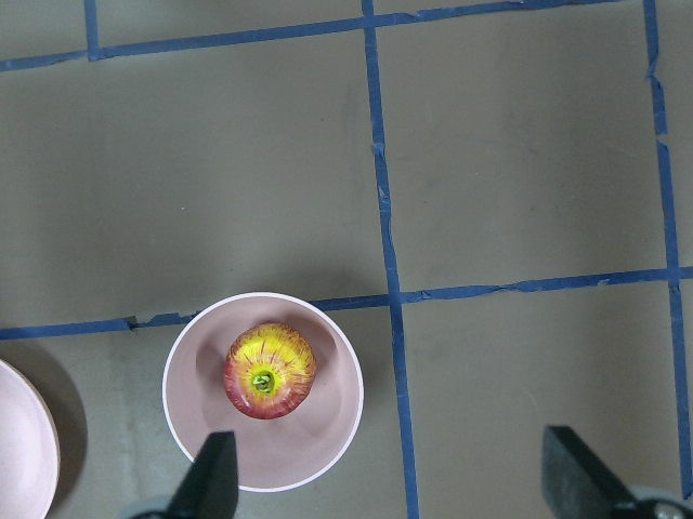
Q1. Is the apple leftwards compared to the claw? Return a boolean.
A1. True

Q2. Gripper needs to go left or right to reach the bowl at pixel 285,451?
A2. Left

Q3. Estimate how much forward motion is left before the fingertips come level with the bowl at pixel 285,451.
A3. 24 centimeters

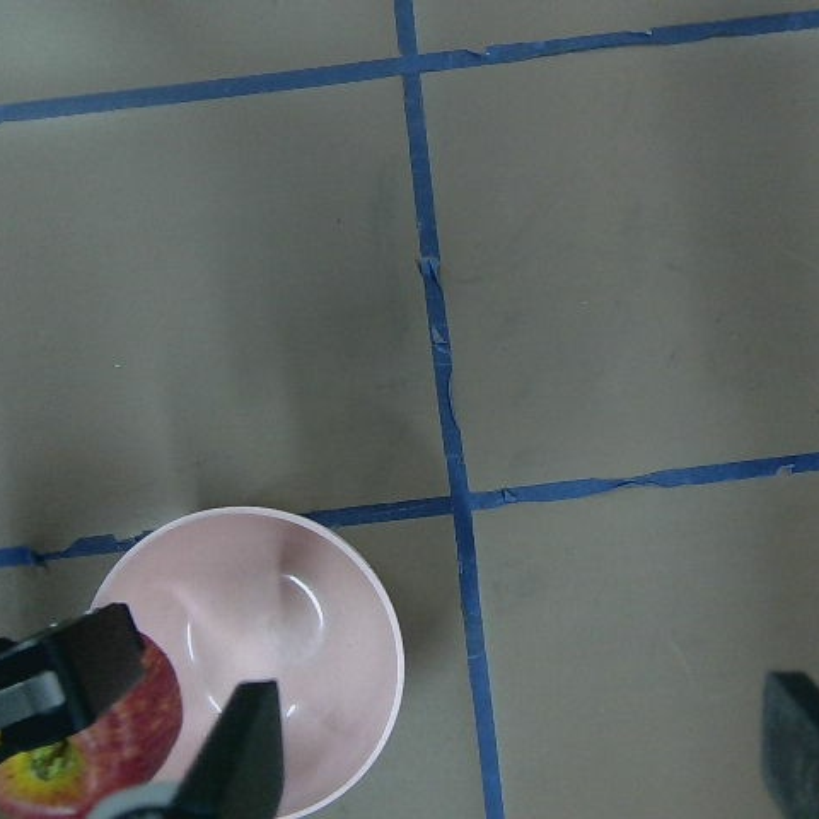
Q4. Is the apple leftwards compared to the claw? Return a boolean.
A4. True

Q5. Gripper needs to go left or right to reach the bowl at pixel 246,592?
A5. Left

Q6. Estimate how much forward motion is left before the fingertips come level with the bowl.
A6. 27 centimeters

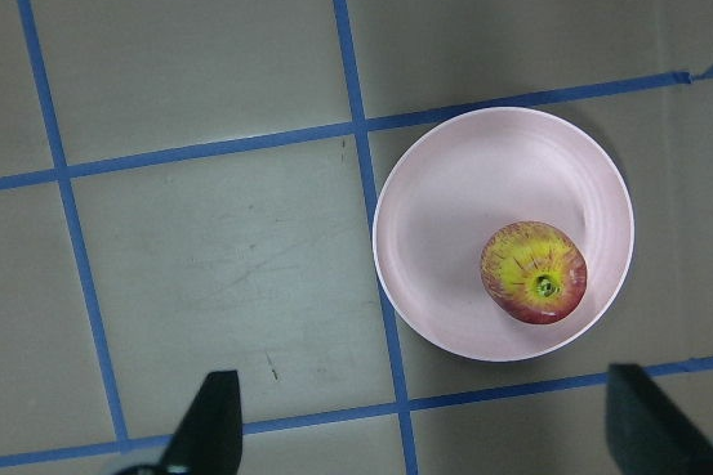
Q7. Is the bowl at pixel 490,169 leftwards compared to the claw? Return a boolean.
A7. False

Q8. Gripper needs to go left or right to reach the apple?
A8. Right

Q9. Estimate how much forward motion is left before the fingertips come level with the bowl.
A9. 31 centimeters

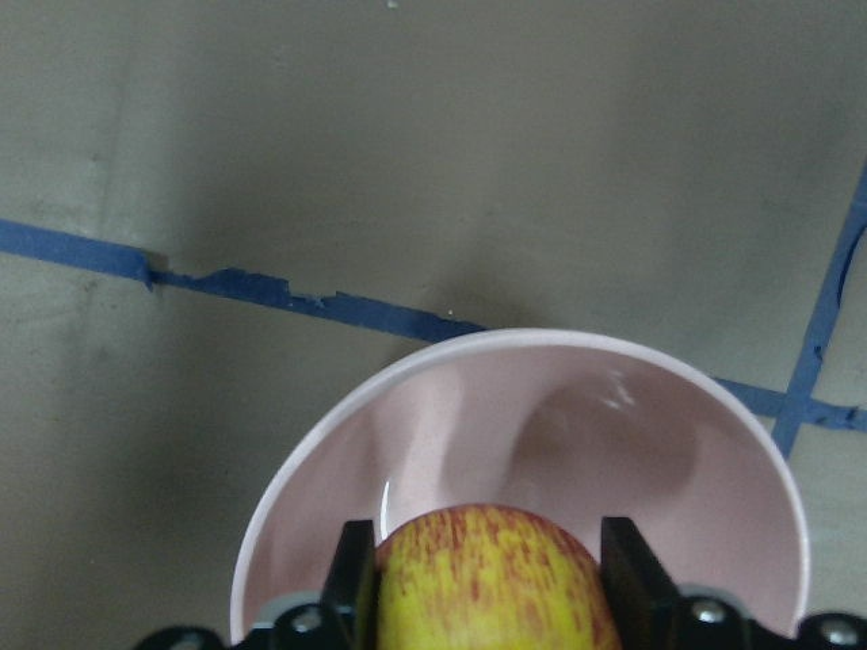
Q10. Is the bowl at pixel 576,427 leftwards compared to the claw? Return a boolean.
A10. False

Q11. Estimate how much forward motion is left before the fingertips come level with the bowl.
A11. 6 centimeters

